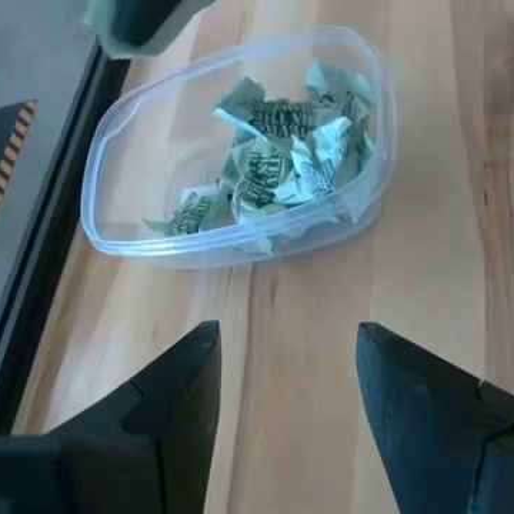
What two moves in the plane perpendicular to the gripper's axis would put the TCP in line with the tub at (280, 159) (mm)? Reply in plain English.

Aligning the claw with the tub at (280, 159) in the tool frame takes 3 millimetres right and 29 millimetres up.

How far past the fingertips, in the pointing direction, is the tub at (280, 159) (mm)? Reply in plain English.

The forward offset of the tub at (280, 159) from the gripper's fingertips along the tool axis is 105 millimetres.

